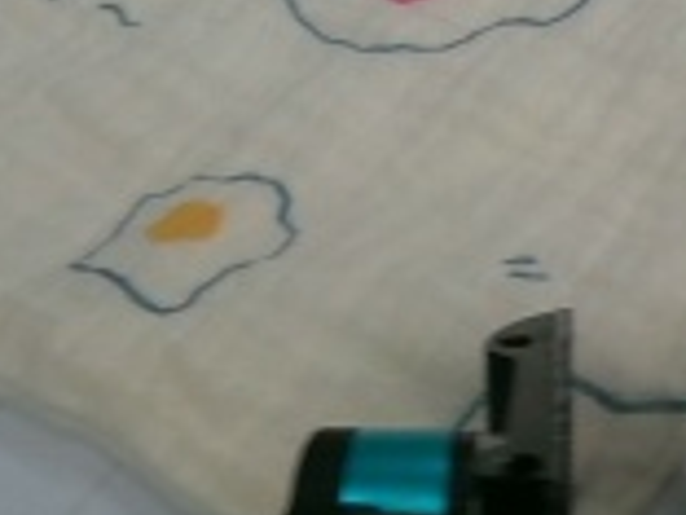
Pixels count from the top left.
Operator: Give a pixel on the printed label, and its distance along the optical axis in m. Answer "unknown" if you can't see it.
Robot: unknown
